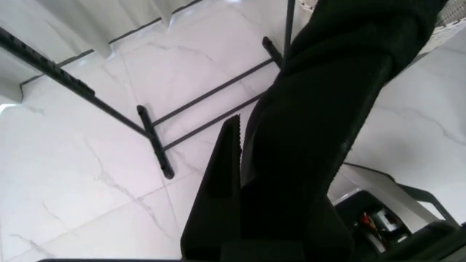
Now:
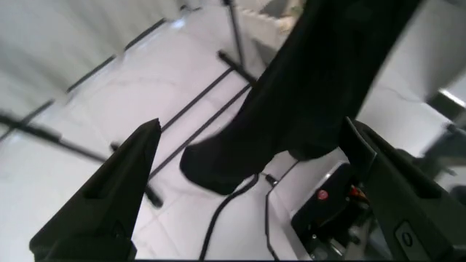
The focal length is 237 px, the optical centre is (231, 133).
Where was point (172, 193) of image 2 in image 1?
[184, 168]
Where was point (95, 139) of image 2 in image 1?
[126, 97]
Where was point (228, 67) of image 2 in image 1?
[269, 57]
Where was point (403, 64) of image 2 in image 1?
[461, 99]
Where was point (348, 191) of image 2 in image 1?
[359, 217]
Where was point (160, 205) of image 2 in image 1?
[171, 176]
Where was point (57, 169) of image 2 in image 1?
[86, 116]
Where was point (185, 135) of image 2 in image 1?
[212, 114]
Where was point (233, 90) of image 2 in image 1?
[267, 82]
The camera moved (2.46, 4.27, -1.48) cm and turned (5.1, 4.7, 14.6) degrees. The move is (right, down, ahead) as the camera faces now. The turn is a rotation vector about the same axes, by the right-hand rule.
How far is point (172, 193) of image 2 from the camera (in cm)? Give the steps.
Match in image 1: (184, 168)
Lens distortion: small
With the camera's turn undone = (184, 168) rotated by (-5.1, -4.7, -14.6) degrees = (176, 204)
Parallax in y = 204 − 193 = 11 px
Pixels from centre = 204 − 133 = 71 px
Depth = (focal length × move down − pixels from centre × move ahead) ÷ parallax = (237 × 4.27 − 71 × (-1.48)) ÷ 11 = (1011.99 − (-105.08)) ÷ 11 = 1117.07 ÷ 11 = 101.6 cm
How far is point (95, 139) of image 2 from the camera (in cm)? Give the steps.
Match in image 1: (126, 97)
Lens distortion: small
With the camera's turn undone = (126, 97) rotated by (-5.1, -4.7, -14.6) degrees = (99, 148)
Parallax in y = 148 − 139 = 9 px, too small to triangulate
Depth by eye ≈ 119.3 cm
